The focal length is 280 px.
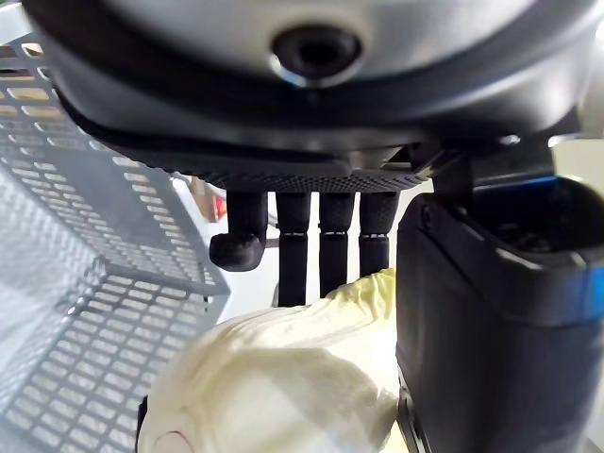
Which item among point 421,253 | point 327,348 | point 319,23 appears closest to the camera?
point 319,23

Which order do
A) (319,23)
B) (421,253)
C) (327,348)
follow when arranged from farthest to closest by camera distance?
(327,348) > (421,253) > (319,23)

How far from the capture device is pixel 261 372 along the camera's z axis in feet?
0.27

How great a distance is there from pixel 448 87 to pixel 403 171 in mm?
32

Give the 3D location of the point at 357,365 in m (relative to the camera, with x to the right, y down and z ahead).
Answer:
(0.013, 0.039, 0.088)

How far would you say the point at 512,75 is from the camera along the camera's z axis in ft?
0.13

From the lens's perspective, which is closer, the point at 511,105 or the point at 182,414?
the point at 511,105

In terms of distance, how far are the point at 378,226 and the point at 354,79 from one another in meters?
0.10

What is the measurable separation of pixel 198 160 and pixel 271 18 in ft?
0.11

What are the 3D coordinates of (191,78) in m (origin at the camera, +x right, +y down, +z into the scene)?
(-0.019, -0.025, 0.043)

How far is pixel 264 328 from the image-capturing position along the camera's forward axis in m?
0.09

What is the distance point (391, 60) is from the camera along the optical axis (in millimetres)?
40

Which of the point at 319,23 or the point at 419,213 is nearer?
the point at 319,23

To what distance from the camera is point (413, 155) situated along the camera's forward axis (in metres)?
0.06

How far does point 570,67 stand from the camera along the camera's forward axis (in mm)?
39

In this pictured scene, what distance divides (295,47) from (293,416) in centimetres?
8.6

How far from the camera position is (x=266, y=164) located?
2.41 inches

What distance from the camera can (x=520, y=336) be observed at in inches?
1.70

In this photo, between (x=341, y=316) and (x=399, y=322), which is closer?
(x=399, y=322)

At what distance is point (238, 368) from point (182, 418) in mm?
21

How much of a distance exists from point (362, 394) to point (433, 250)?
0.05m

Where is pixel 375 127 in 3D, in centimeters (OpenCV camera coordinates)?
(1.0, -1.9, 4.7)

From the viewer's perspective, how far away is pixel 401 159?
6.6cm
